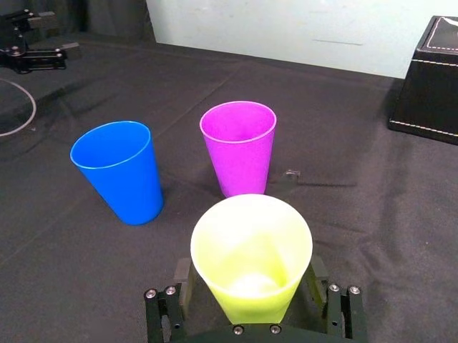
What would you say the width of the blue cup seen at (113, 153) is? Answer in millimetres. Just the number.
56
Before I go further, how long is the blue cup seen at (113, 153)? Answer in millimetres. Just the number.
93
